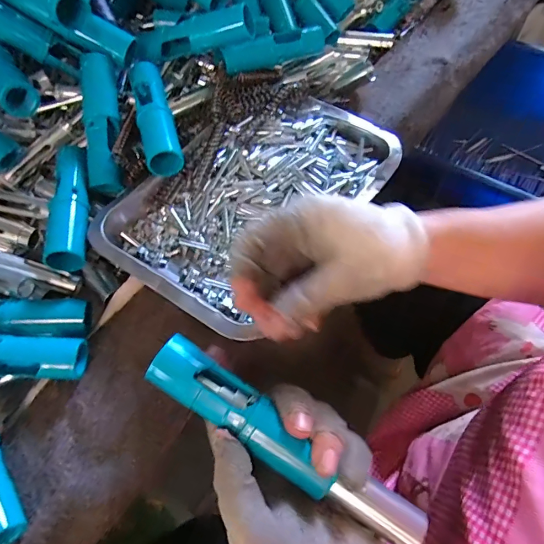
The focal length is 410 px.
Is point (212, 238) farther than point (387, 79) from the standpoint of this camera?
No

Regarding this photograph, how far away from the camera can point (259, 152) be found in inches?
14.71

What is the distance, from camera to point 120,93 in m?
0.398

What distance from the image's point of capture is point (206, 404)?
22.9 cm

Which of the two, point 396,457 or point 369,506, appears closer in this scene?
point 369,506

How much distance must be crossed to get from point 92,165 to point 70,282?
0.341 feet

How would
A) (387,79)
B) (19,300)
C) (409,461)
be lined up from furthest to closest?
(387,79)
(409,461)
(19,300)

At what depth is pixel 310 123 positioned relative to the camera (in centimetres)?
39.8

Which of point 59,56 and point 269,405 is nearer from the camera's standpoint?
point 269,405

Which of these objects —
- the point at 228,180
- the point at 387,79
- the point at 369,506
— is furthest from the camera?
the point at 387,79

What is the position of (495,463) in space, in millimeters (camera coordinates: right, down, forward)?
(135, 116, 248)

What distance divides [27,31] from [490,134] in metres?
0.792

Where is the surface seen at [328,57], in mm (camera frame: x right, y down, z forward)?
(63, -240, 459)

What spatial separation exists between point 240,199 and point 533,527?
0.294 m

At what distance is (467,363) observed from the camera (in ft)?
1.551

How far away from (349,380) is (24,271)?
75.7cm

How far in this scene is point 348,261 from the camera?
0.232m

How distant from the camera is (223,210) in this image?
0.361 m

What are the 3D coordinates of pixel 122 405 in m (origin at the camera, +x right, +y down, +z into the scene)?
(-0.110, 0.098, 0.300)

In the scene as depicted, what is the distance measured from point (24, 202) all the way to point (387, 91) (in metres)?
0.394

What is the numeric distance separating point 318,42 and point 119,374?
1.293 ft

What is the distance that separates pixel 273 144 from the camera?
0.378m

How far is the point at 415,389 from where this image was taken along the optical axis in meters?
0.500
